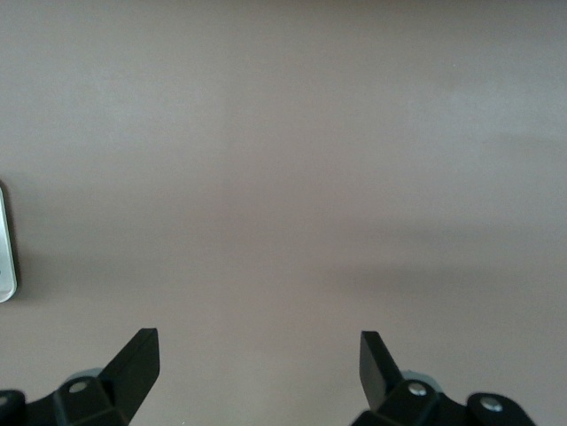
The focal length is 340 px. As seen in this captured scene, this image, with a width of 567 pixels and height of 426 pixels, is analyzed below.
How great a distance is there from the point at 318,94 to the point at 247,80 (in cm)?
11.3

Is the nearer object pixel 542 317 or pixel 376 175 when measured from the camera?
pixel 376 175

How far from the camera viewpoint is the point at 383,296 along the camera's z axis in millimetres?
602

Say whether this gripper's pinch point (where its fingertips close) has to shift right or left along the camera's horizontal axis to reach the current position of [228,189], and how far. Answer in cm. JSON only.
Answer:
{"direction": "left", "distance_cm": 8.3}

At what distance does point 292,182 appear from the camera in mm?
562

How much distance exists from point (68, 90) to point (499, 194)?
0.72m

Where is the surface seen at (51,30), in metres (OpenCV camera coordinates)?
(-0.354, -0.278, 0.514)

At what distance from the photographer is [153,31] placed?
516 mm

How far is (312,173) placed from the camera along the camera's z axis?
1.836 ft

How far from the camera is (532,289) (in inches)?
23.77

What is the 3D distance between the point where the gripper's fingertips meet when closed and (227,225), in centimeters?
42.1

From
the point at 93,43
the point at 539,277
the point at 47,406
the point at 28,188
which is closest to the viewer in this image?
the point at 47,406

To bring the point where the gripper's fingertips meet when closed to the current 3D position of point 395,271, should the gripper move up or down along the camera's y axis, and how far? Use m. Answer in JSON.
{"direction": "down", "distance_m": 0.038}

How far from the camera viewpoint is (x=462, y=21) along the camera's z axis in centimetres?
52.0

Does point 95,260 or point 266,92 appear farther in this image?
point 95,260

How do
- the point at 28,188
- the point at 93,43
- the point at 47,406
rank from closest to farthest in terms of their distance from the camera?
the point at 47,406 → the point at 93,43 → the point at 28,188

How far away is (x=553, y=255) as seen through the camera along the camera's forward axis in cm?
59.2

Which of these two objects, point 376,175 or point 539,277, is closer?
point 376,175

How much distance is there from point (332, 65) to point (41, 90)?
0.46m

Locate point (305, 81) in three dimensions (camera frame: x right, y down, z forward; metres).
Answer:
(0.030, -0.207, 0.533)

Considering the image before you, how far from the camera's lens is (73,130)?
1.776ft

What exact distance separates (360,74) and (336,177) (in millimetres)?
165

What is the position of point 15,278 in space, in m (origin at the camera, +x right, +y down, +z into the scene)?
(-0.459, 0.108, 0.577)

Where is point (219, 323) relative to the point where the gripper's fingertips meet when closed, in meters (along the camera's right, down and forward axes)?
(-0.107, 0.133, 0.443)

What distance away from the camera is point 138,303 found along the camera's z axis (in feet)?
1.96

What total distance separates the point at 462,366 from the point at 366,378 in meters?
0.62

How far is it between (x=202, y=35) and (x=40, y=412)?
1.755 ft
